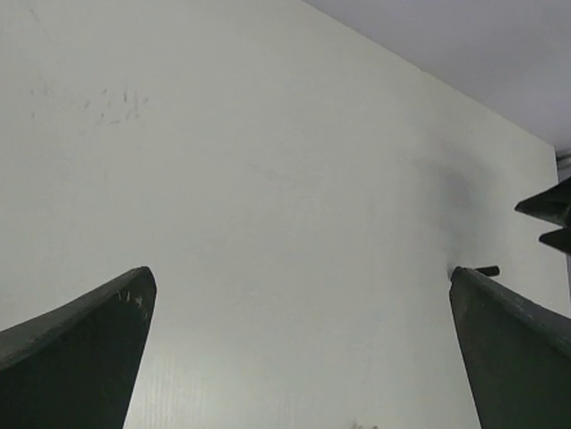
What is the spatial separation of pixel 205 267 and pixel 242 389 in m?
0.126

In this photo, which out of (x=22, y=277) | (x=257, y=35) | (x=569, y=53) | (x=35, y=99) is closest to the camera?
(x=22, y=277)

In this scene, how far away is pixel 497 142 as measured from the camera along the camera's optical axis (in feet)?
2.836

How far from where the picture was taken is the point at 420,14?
670 mm

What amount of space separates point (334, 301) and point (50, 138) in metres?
0.340

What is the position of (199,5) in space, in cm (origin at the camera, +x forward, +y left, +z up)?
(56.5, 9.6, 23.3)

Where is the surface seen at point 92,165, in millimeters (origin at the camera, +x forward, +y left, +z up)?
(459, 173, 44)

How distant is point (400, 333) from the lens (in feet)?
2.067

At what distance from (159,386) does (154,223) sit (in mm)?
148

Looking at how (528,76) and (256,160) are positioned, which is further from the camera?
(528,76)

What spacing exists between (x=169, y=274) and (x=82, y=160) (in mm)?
129

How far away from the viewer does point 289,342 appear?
21.13 inches

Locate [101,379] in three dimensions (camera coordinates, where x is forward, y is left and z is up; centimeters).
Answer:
(11.6, 4.2, -3.8)

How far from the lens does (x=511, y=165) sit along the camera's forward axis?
877 millimetres

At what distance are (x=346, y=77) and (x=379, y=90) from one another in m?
0.063

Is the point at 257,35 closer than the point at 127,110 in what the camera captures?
No

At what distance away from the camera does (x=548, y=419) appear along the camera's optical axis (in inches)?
3.49

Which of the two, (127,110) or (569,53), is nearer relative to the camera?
(127,110)

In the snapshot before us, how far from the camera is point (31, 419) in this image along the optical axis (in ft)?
0.290

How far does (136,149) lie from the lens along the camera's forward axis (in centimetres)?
48.5

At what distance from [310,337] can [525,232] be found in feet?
1.660

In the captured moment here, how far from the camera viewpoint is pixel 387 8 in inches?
26.14

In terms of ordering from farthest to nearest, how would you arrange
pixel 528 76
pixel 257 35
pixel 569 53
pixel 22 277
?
pixel 528 76 → pixel 569 53 → pixel 257 35 → pixel 22 277
